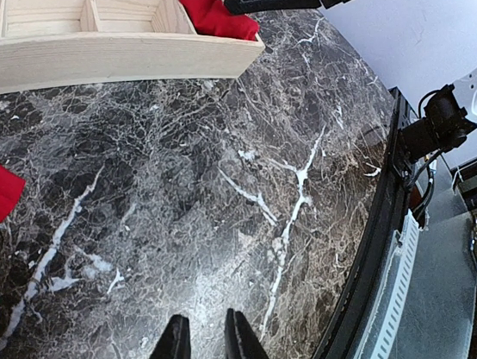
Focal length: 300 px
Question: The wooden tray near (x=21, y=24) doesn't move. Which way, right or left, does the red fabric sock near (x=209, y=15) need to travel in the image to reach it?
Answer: left

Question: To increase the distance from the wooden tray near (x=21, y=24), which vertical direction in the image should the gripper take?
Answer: down

